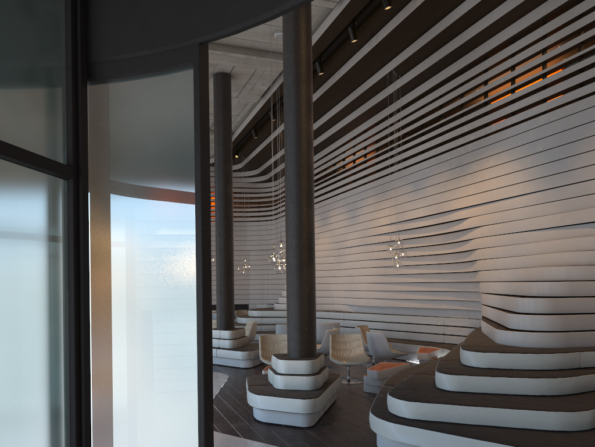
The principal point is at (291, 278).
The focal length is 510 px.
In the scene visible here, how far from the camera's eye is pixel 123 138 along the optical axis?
6.11 ft

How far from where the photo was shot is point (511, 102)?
25.4 ft

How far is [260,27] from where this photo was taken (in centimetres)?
902

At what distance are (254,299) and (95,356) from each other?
17.2m

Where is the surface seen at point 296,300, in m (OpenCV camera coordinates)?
(0.06, 0.27, 6.38)

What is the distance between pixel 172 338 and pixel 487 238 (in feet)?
24.0

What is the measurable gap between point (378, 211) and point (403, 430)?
7465 millimetres

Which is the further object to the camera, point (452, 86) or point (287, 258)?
point (452, 86)

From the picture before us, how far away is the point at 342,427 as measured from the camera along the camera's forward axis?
5823 mm

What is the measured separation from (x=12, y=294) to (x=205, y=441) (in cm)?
76

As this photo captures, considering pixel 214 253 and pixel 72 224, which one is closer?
pixel 72 224

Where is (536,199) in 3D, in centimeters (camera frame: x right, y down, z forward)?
(346, -112, 725)

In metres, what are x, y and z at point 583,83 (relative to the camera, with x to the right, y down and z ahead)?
(3.75, -2.51, 6.58)

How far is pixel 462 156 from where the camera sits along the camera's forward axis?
869 cm

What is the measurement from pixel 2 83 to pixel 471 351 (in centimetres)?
491

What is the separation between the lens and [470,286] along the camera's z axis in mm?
9492

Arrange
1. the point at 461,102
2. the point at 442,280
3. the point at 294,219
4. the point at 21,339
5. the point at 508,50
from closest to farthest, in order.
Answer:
the point at 21,339, the point at 294,219, the point at 508,50, the point at 461,102, the point at 442,280

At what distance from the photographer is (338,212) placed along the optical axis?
43.8 ft

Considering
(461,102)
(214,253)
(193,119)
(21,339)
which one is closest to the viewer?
(21,339)

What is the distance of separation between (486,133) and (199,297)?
25.1ft

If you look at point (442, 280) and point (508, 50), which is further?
point (442, 280)

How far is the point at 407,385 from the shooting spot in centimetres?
540

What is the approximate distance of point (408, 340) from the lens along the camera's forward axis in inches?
438
